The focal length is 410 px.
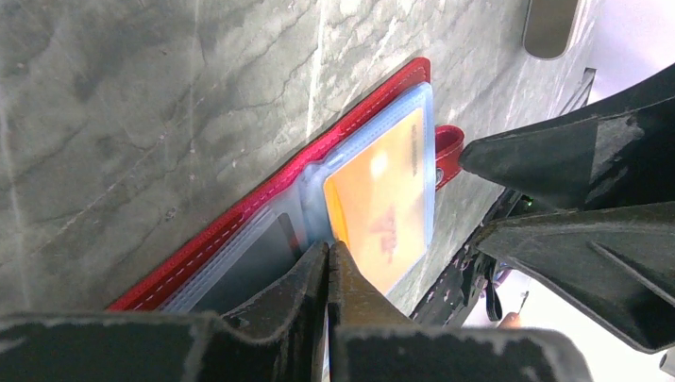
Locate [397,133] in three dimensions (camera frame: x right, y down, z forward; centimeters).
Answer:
(2.2, -2.1, 15.0)

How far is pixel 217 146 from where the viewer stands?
0.340ft

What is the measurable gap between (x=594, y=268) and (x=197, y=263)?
13.3 cm

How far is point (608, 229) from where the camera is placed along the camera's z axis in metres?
0.127

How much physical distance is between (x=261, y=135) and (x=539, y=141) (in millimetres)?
118

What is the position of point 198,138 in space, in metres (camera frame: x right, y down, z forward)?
(-0.033, -0.013, 0.098)

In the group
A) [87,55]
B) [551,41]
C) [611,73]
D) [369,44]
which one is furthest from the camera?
[611,73]

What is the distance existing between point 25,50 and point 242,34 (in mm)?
44

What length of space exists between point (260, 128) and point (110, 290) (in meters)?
0.054

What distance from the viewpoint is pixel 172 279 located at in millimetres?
102

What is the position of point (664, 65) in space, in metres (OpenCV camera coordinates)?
(0.402, -0.155, 0.491)

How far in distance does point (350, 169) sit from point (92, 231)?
76mm

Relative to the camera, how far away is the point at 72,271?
0.085 metres

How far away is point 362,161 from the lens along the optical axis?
13.9cm

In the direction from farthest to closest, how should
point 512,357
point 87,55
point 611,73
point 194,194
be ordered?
point 611,73
point 194,194
point 87,55
point 512,357

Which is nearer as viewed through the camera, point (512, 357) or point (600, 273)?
point (512, 357)

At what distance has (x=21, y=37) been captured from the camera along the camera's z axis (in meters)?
0.066

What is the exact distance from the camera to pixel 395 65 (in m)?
0.155

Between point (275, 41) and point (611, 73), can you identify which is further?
point (611, 73)

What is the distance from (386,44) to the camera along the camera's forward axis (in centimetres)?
14.6

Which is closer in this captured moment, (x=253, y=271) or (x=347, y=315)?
(x=347, y=315)

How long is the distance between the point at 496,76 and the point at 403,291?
14.2 cm

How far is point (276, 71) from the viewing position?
110 millimetres
